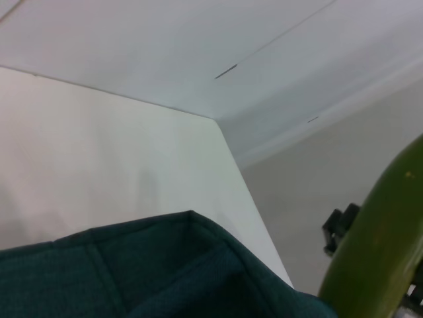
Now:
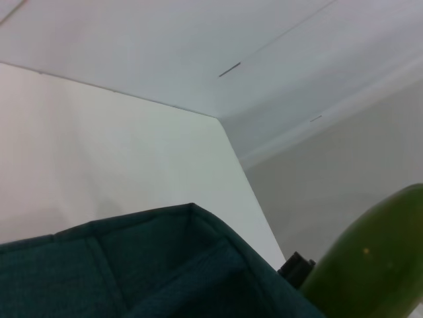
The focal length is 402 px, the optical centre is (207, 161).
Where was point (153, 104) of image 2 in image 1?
[149, 106]
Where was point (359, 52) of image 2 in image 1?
[355, 53]
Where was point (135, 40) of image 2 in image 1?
[132, 44]
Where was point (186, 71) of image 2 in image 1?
[182, 73]
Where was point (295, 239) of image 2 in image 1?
[292, 239]
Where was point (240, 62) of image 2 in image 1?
[236, 64]
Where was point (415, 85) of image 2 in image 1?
[411, 86]
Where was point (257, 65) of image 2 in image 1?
[254, 67]
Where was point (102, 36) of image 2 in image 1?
[99, 40]
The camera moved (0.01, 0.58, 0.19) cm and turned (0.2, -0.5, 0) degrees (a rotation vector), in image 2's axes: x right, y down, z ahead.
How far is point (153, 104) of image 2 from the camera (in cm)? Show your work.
Match in image 1: (149, 106)
Lens distortion: small
Without the rotation = (149, 106) rotated by (-0.2, 0.5, 0) degrees = (153, 107)
Parallax in y = 107 − 104 = 3 px, too small to triangulate
Estimated depth ≈ 68.2 cm
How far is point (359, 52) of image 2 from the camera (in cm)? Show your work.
Match in image 1: (355, 53)
Lens distortion: small
Without the rotation = (355, 53) rotated by (-0.2, 0.5, 0) degrees = (359, 54)
Parallax in y = 54 − 52 = 2 px, too small to triangulate
Estimated depth ≈ 85.3 cm
